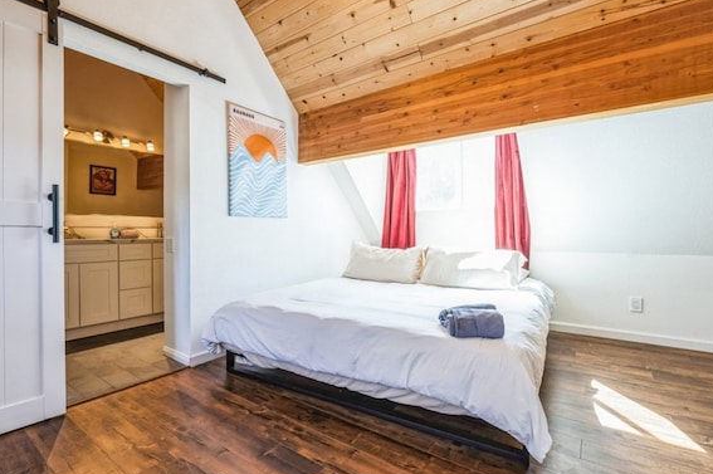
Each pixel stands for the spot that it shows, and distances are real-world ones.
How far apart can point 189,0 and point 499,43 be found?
2299mm

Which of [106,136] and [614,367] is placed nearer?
[614,367]

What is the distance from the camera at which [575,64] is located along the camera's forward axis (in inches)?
84.1

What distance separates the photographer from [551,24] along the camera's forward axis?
2134 mm

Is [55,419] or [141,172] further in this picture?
[141,172]

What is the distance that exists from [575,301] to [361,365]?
102 inches

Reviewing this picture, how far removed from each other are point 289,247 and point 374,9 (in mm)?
2169

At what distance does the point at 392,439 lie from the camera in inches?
65.2

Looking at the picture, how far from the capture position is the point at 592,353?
2.76m

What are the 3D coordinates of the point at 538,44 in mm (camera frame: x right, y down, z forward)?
(1218, -1285, 2240)

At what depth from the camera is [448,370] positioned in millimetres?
1538

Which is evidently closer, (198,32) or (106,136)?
(198,32)

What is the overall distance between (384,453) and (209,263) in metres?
1.89

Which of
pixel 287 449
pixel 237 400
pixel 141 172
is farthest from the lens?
pixel 141 172

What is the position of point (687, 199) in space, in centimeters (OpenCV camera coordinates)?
(259, -30, 264)

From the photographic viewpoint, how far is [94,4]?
203cm

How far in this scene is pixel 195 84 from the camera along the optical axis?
257 centimetres

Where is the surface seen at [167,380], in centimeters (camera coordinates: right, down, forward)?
(-128, 97, 231)

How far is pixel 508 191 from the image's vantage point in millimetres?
3428

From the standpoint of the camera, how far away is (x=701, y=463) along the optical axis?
146 centimetres

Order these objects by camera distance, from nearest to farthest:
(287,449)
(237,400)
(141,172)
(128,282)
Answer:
1. (287,449)
2. (237,400)
3. (128,282)
4. (141,172)

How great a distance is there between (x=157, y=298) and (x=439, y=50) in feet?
11.9

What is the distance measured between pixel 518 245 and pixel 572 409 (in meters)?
1.77
